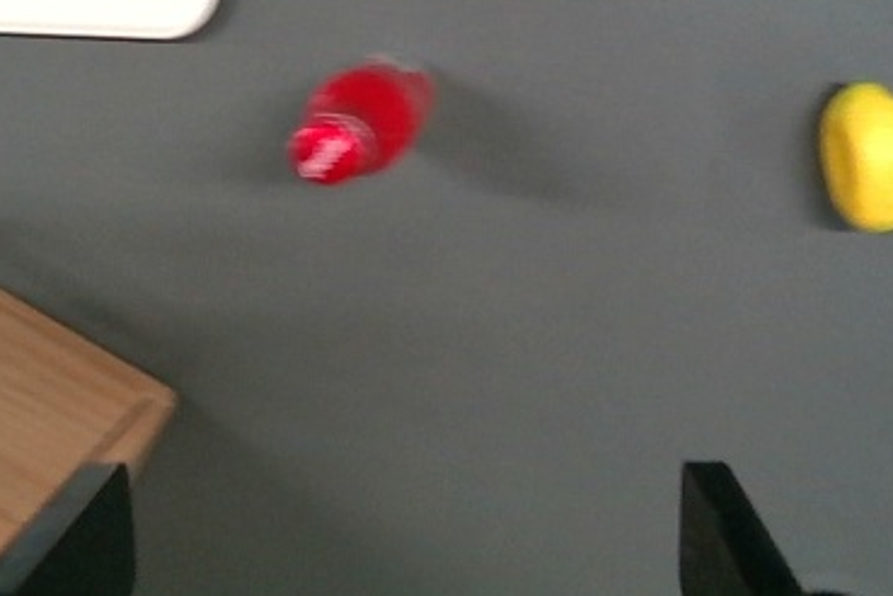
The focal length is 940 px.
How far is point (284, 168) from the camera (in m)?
0.565
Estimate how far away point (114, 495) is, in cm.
13.6
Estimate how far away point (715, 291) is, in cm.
56.6
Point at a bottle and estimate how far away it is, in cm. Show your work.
Location: (364, 117)
Edges: (310, 98), (408, 146)
Apparent span = √((408 - 310)² + (146 - 98)²) = 109 px
True span ≈ 5.2 cm
Depth = focal length · true span / apparent span = 940 · 5.2 / 109 = 44.8 cm
